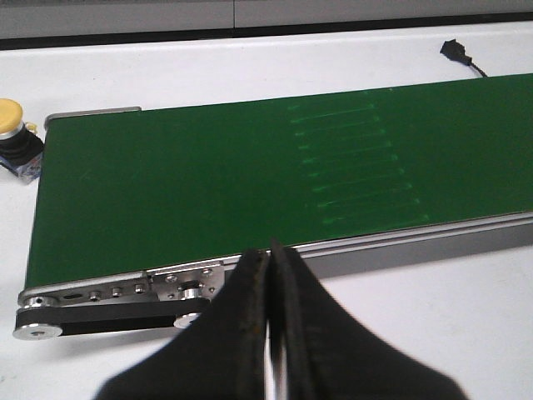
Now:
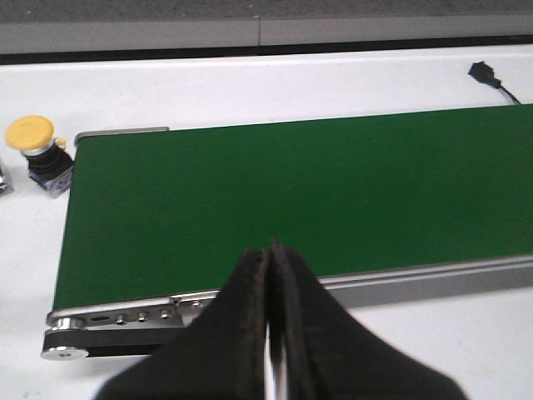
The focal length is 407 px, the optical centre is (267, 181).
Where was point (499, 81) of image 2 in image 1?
[470, 58]
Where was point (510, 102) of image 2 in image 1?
[482, 78]
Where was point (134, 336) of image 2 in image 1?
[108, 311]
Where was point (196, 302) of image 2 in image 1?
[169, 276]
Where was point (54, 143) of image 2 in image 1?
[24, 127]
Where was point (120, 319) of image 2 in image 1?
[93, 295]
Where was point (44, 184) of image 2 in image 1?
[15, 170]
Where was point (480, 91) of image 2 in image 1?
[451, 68]
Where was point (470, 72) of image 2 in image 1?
[441, 51]
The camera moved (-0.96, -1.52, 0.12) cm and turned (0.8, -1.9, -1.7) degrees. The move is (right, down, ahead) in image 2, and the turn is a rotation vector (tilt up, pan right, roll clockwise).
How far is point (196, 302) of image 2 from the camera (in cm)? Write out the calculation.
In image 1: (169, 276)
Lens distortion: small
Without the rotation = (169, 276) rotated by (-0.8, 1.9, 1.7) degrees = (180, 279)
Parallax in y = 279 - 302 = -23 px
Pixels from centre = 279 - 181 = 98 px
Depth = (focal length · move down - pixels from centre · move ahead) / parallax = (407 · (-1.52) - 98 · 0.12) / (-23) = (-618.64 - 11.76) / (-23) = -630.4 / (-23) = 27.4 cm
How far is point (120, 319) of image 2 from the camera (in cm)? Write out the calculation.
In image 1: (93, 295)
Lens distortion: small
Without the rotation = (93, 295) rotated by (-0.8, 1.9, 1.7) degrees = (105, 295)
Parallax in y = 295 - 319 = -24 px
Pixels from centre = 295 - 181 = 114 px
Depth = (focal length · move down - pixels from centre · move ahead) / parallax = (407 · (-1.52) - 114 · 0.12) / (-24) = (-618.64 - 13.68) / (-24) = -632.32 / (-24) = 26.3 cm
